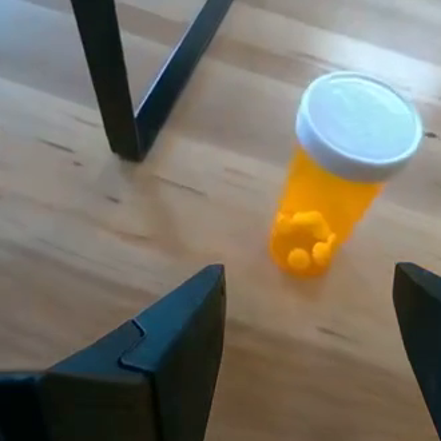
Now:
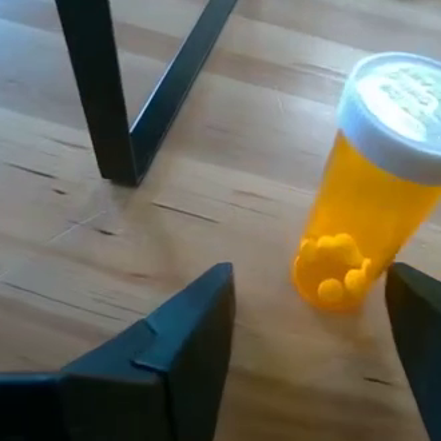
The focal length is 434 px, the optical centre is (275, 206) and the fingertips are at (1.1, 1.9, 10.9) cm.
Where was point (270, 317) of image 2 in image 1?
[249, 277]
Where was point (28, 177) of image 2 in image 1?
[51, 149]
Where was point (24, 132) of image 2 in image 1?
[47, 110]
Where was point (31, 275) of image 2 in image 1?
[54, 233]
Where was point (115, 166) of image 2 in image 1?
[122, 144]
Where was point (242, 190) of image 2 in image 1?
[232, 168]
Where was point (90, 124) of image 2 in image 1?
[100, 106]
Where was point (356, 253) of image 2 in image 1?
[324, 228]
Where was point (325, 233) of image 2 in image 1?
[299, 210]
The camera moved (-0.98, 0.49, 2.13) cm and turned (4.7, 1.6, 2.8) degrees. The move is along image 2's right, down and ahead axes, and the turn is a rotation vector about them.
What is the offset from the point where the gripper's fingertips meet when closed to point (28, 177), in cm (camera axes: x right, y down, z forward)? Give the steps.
In image 1: (51, 149)
Lens distortion: small
Without the rotation = (51, 149) rotated by (-4.7, -1.6, -2.8) degrees = (35, 196)
Shift in y = 196 - 177 = 19 px
Pixels from centre = 196 - 206 = -10 px
Depth = (focal length * move down - pixels from centre * move ahead) / shift = (434 * 0.49 - (-10) * 2.13) / 19 = (212.66 - (-21.3)) / 19 = 233.96 / 19 = 12.3 cm
Right of the camera = (x - centre x) * depth / focal length = (28 - 275) * 12.3 / 434 = -7.0 cm
Down from the camera = (y - centre y) * depth / focal length = (177 - 206) * 12.3 / 434 = -0.8 cm
From the fingertips = (right, down, depth) - fingertips = (-7.0, -0.8, 12.3) - (1.1, 1.9, 10.9) = (-8.1, -2.7, 1.4) cm
If I closed now, would that point be between the fingertips? no
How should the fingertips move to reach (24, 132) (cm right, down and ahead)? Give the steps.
In image 1: (47, 110)
Lens distortion: small
Without the rotation = (47, 110) rotated by (-4.7, -1.6, -2.8) degrees = (31, 157)
Shift in y = 157 - 132 = 25 px
Pixels from centre = 157 - 206 = -49 px
Depth = (focal length * move down - pixels from centre * move ahead) / shift = (434 * 0.49 - (-49) * 2.13) / 25 = (212.66 - (-104.37)) / 25 = 317.03 / 25 = 12.7 cm
Right of the camera = (x - centre x) * depth / focal length = (24 - 275) * 12.7 / 434 = -7.3 cm
Down from the camera = (y - centre y) * depth / focal length = (132 - 206) * 12.7 / 434 = -2.2 cm
From the fingertips = (right, down, depth) - fingertips = (-7.3, -2.2, 12.7) - (1.1, 1.9, 10.9) = (-8.4, -4.1, 1.8) cm
If I closed now, would that point be between the fingertips? no
